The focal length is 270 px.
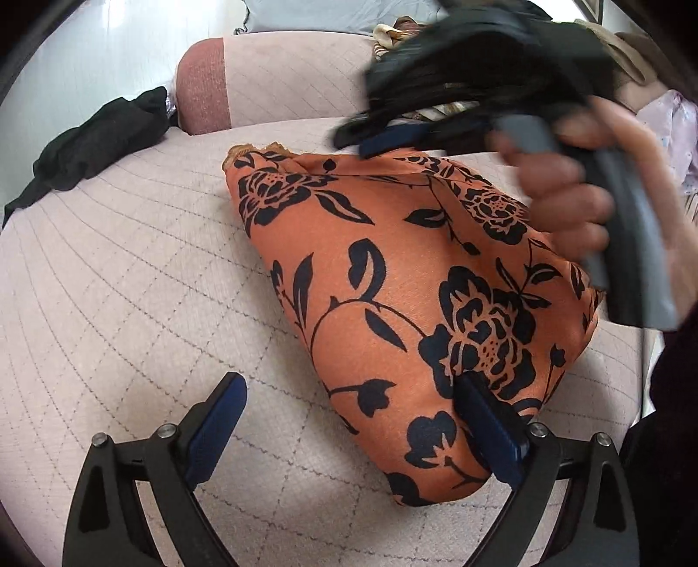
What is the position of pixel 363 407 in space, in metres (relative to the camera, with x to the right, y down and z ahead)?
(0.006, 0.039, 0.092)

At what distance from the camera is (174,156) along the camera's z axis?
0.286 m

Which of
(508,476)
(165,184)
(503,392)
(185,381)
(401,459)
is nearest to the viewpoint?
(508,476)

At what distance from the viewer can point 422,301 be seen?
0.353 feet

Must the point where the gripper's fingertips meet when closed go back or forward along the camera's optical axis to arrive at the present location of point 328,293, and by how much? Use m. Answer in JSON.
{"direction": "back", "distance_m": 0.024}

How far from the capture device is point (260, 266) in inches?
7.14

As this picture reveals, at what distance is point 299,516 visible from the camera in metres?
0.096

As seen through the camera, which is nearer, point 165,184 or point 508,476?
point 508,476

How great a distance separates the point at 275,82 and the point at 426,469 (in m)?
0.578

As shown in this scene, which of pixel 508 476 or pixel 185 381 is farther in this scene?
pixel 185 381

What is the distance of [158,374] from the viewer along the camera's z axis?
124 millimetres

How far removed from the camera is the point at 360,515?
9.9 centimetres

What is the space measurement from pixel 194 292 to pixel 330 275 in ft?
0.357

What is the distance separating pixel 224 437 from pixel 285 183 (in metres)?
0.137

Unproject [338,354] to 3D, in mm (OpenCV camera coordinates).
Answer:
(-3, 20, 99)

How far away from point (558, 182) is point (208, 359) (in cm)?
19.7

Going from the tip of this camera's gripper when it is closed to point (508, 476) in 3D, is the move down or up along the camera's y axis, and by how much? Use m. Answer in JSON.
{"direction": "down", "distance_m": 0.020}

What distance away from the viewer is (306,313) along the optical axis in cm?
11.0

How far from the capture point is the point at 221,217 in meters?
0.209

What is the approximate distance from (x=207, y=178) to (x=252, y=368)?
0.232 meters

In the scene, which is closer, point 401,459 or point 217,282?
point 401,459

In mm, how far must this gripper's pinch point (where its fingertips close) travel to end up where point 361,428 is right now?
41

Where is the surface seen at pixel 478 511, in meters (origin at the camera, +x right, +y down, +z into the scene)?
(0.073, 0.117, 0.099)

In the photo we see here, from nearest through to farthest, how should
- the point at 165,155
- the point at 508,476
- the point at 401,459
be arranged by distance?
the point at 508,476
the point at 401,459
the point at 165,155

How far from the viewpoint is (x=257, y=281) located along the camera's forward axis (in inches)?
6.78

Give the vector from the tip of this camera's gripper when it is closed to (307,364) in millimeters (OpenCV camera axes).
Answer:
(-22, 1, 14)

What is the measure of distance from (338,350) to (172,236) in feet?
0.611
